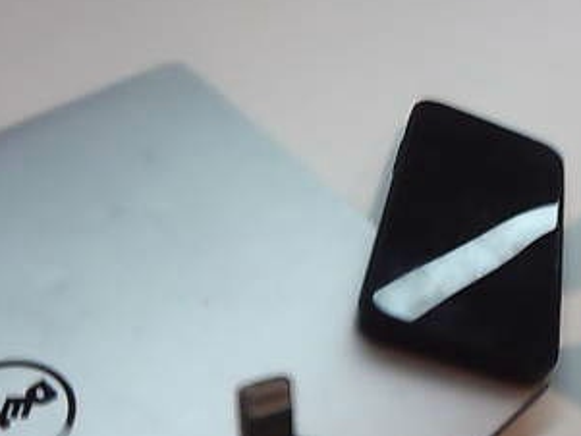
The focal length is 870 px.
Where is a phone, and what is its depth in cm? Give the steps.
Location: (464, 269)
Edge pixels: (383, 218), (561, 264)
Size in pixels = sqrt((561 - 383)^2 + (264 - 218)^2) = 184 px
Actual size ≈ 8.0 cm
Distance = focal length * actual size / size in pixels = 870 * 8.0 / 184 = 37.8 cm
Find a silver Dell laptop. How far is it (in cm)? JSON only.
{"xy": [4, 342], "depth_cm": 30.0}
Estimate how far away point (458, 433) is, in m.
0.320
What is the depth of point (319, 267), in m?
0.351
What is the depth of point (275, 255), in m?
0.349
